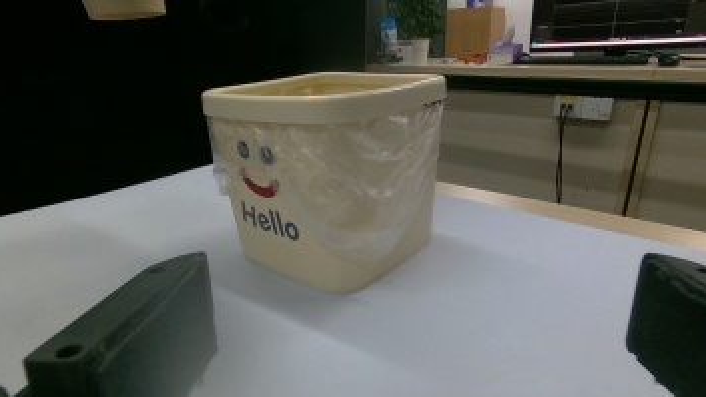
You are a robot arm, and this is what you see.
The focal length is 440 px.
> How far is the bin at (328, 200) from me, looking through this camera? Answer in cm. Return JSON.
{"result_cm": 30.0}
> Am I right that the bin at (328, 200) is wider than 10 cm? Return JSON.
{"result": true}
